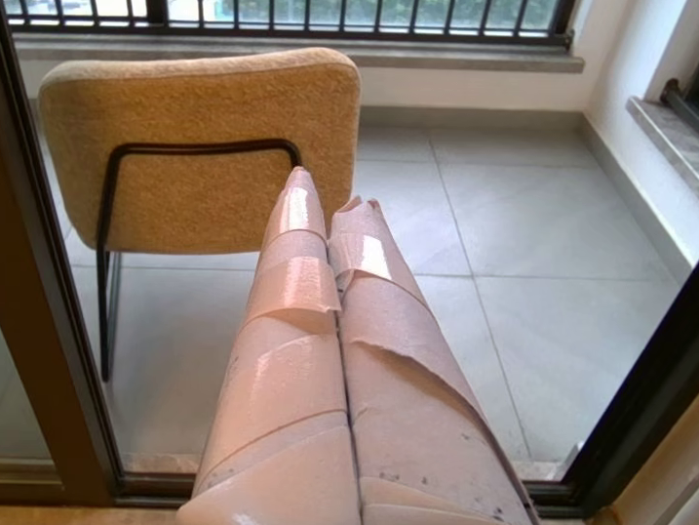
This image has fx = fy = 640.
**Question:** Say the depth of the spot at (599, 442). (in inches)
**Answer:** 46.3 inches

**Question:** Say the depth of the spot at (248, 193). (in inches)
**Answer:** 44.3 inches

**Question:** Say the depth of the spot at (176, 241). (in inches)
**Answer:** 46.4 inches

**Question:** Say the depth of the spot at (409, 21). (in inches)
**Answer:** 88.6 inches

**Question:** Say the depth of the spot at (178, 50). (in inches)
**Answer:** 81.4 inches

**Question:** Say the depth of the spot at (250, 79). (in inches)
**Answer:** 37.7 inches

